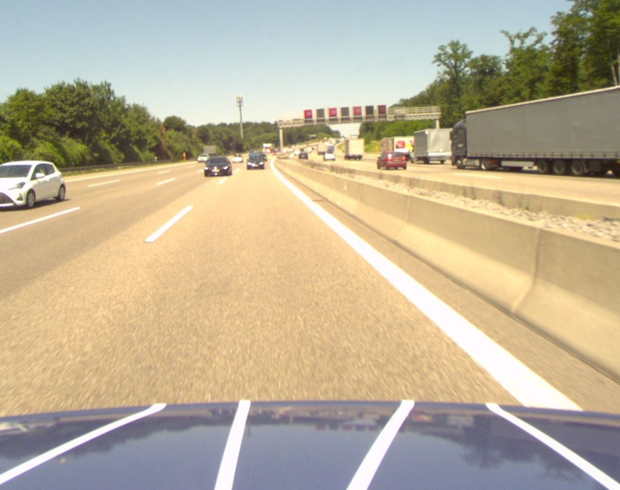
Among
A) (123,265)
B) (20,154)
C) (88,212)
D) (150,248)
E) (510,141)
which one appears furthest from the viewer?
(20,154)

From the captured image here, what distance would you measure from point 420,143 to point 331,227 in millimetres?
43911

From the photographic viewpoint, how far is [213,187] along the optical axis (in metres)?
23.5

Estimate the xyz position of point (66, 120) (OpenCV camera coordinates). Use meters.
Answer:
(-35.62, -17.74, 63.95)

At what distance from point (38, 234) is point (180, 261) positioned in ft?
15.7

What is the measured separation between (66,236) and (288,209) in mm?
6227

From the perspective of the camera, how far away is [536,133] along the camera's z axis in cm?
2780

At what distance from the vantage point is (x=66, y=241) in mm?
9303

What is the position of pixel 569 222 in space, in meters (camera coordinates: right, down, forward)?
(3.43, -0.37, 7.13)

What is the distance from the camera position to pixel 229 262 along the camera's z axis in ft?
24.7

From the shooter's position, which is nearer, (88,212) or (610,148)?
(88,212)

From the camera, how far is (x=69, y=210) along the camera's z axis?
14.5 m

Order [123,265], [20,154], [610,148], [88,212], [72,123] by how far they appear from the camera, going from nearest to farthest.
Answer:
[123,265]
[88,212]
[610,148]
[20,154]
[72,123]

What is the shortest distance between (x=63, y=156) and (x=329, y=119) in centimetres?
4011

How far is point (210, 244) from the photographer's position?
354 inches

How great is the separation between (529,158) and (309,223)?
22256 millimetres

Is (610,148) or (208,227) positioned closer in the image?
(208,227)

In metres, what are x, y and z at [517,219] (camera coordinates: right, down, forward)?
(3.19, -0.47, 8.22)

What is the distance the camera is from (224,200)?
1685 cm

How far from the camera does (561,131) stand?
25.9 meters

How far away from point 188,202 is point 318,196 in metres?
4.57

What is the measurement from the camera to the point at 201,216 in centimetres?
1294
